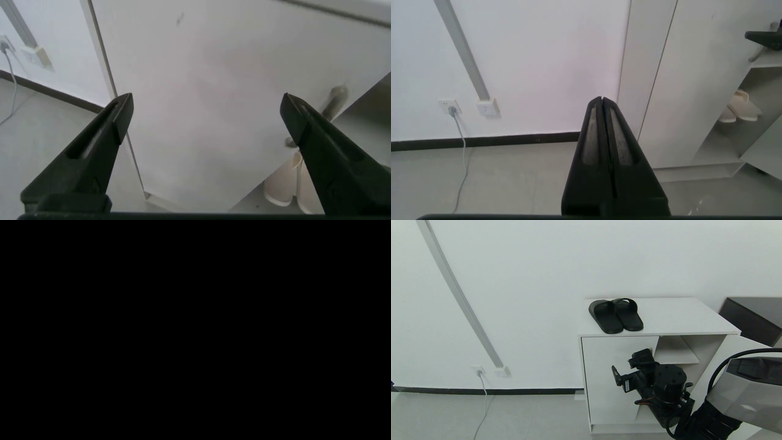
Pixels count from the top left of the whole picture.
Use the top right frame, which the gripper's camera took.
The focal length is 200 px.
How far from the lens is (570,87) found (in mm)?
864

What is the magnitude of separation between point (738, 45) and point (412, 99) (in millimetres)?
1165

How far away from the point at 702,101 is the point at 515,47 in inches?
25.91

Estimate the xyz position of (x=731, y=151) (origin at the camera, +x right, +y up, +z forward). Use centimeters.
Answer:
(67.6, -17.6, 89.3)

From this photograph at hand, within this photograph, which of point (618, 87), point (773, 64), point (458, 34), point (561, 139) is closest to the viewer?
point (773, 64)

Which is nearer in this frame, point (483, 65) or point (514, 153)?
point (483, 65)

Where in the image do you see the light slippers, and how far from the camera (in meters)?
(739, 107), 0.769 meters

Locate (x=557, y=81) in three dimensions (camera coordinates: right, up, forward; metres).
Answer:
(-0.109, 0.129, 0.842)

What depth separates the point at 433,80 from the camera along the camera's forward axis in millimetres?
789

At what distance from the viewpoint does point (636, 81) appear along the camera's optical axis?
65.1 centimetres

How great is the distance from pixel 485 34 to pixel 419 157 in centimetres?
76.2

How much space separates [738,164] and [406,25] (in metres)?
1.422

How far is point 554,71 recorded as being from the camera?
2.655 ft

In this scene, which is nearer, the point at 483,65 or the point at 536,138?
the point at 483,65

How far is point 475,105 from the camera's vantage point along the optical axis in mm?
884

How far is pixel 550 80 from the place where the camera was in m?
0.835

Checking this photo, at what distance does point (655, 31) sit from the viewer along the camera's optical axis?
490 mm

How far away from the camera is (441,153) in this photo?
1019 millimetres
